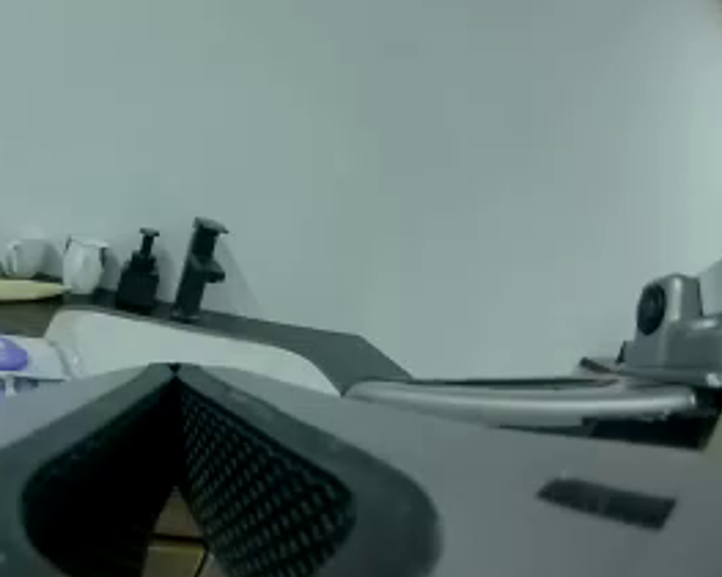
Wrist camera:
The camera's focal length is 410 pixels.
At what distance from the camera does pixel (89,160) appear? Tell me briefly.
The camera is separated from pixel (89,160) by 57.4 cm.
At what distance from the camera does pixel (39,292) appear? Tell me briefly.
The camera is separated from pixel (39,292) by 50.0 cm.
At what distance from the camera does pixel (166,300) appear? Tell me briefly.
The camera is separated from pixel (166,300) by 71.6 cm.
